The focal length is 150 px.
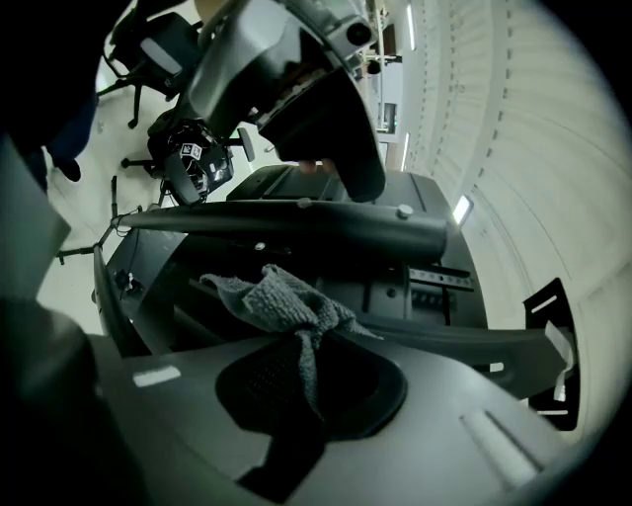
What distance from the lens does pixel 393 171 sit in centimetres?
47.1

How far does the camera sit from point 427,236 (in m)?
0.109

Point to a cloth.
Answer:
(281, 301)

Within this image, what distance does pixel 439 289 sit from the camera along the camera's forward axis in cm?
20.0

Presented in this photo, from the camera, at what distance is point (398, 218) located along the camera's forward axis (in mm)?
115

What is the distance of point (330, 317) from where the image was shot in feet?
0.327

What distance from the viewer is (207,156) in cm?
66.8

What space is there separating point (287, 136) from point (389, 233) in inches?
4.53

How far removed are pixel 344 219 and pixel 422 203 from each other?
36.3cm

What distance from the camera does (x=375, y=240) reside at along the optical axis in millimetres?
119

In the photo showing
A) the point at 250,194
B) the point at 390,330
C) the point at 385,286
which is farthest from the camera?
the point at 250,194

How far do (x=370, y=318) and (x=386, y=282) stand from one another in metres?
0.041

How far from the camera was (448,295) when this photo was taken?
7.53 inches

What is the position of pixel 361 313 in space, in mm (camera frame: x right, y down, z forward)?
(38, 51, 116)

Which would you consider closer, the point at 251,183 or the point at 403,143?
the point at 251,183

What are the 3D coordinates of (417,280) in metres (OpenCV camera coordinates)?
(0.142, 0.039, 0.187)

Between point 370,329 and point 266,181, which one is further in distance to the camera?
point 266,181

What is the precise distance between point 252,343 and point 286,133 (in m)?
0.148
